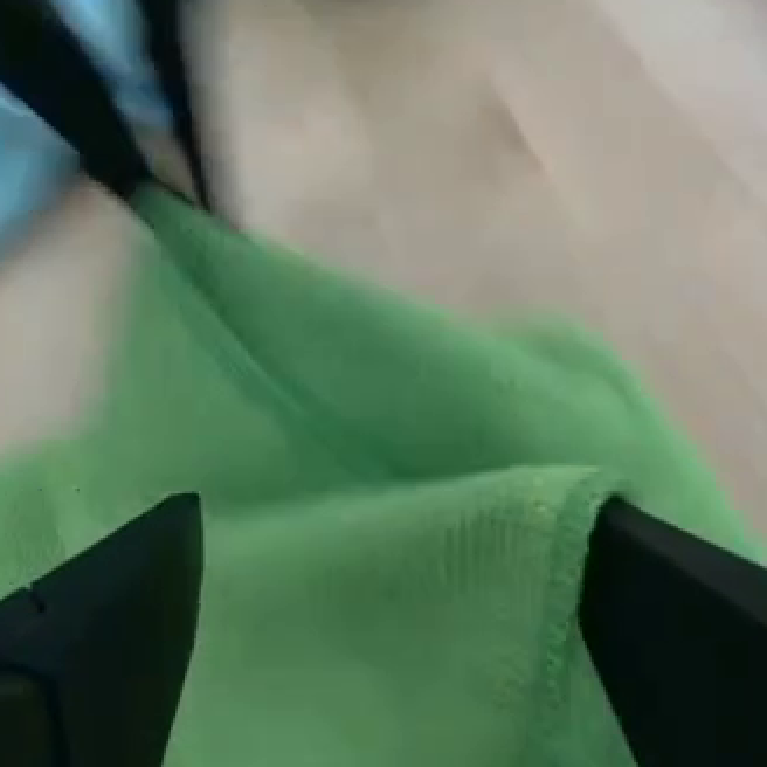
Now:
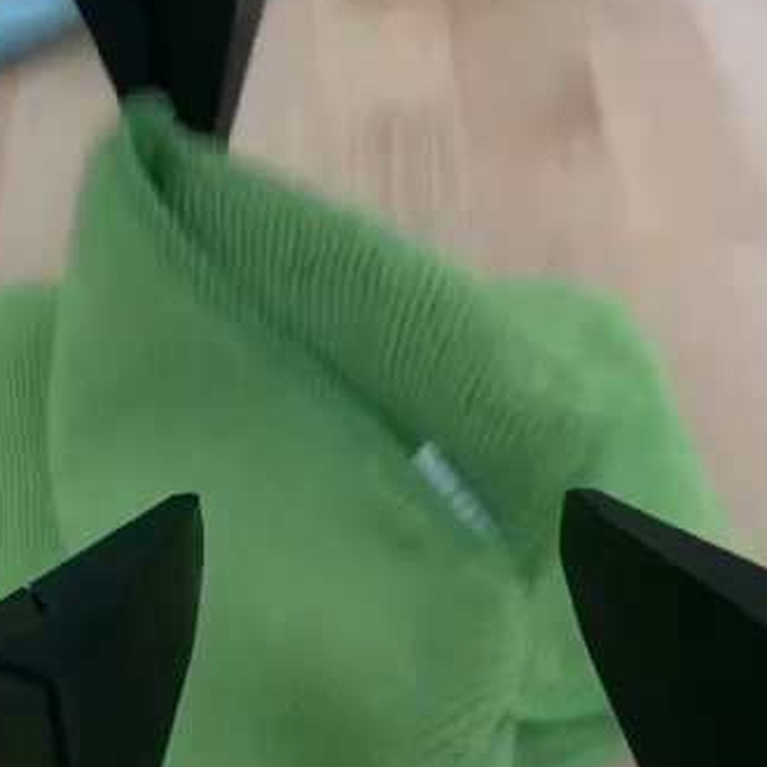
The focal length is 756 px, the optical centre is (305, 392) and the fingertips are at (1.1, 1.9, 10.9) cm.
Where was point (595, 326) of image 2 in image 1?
[560, 344]
